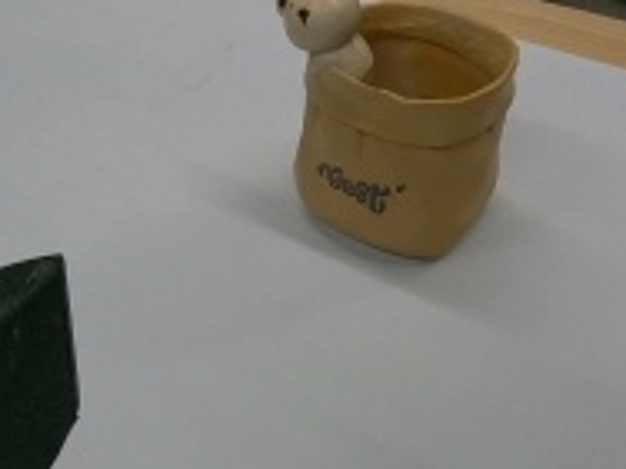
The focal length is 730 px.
Q: Tell me which of the surface at [48, 98] and the surface at [291, 194] sits nearer to the lens.
A: the surface at [291, 194]
Q: Tell me which of the surface at [28, 138] and the surface at [431, 314] sits nearer to the lens.
A: the surface at [431, 314]
Q: Estimate the camera's range to the surface at [487, 231].
A: 305 mm
Q: How far is the surface at [301, 317] from me, looking through this camera?
A: 274 mm
Q: For this image, determine the depth of the surface at [394, 21].
A: 291 mm
Q: Find the distance between the surface at [487, 231] and the surface at [28, 138].
A: 231 mm
